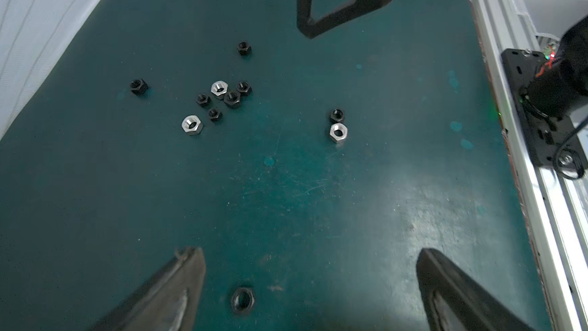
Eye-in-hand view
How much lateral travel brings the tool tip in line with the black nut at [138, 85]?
260 mm to the left
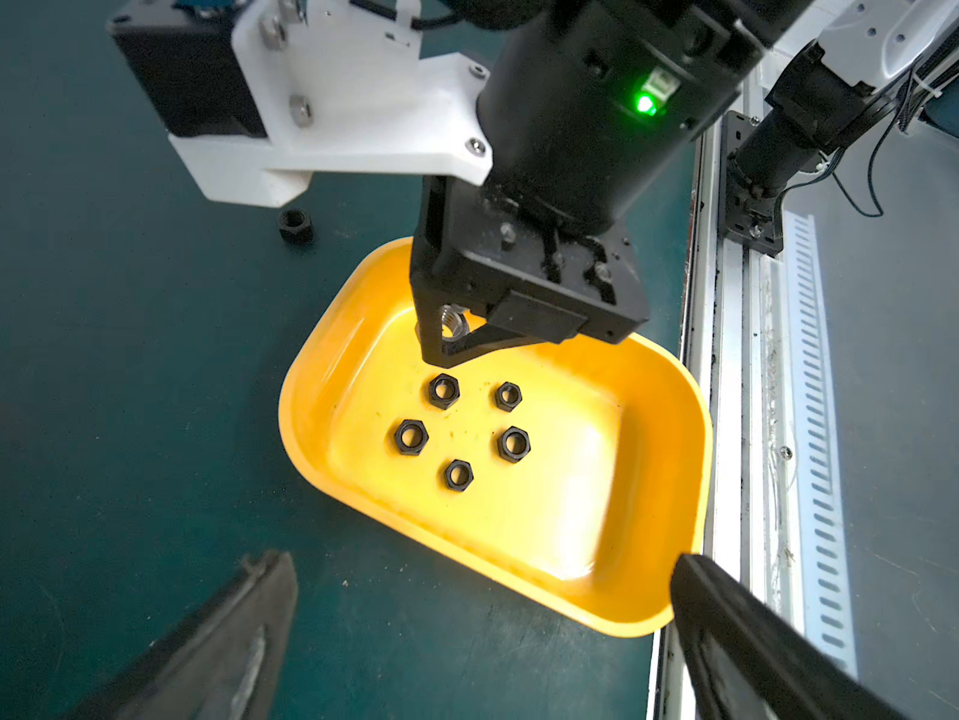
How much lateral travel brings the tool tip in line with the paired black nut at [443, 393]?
29 mm to the left
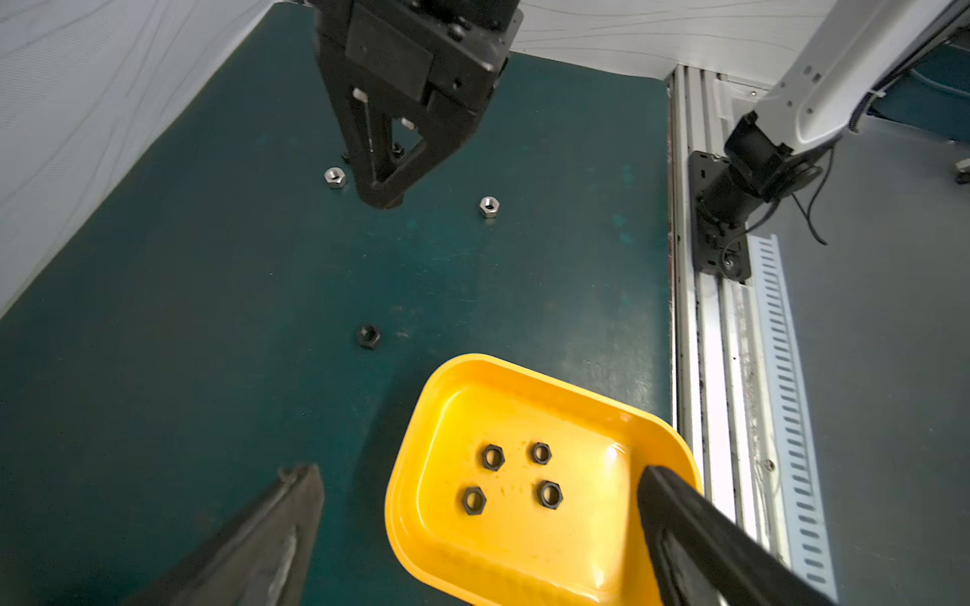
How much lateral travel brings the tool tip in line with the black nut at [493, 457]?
13 mm to the right
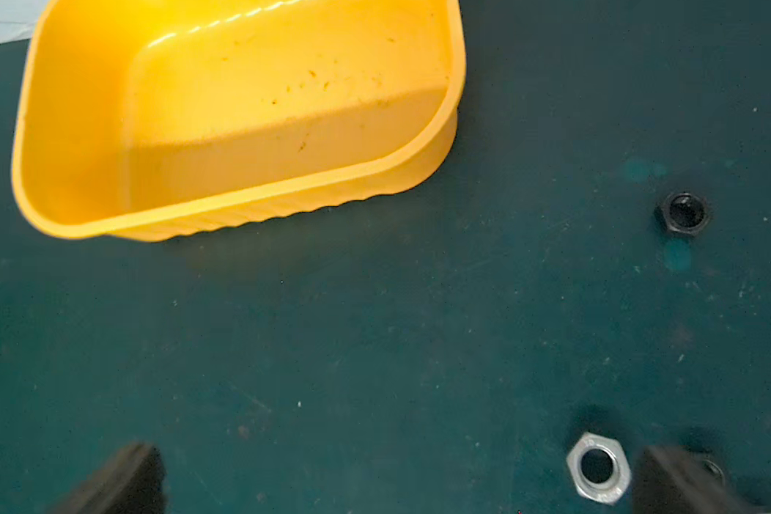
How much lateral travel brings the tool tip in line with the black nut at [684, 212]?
149 mm to the right
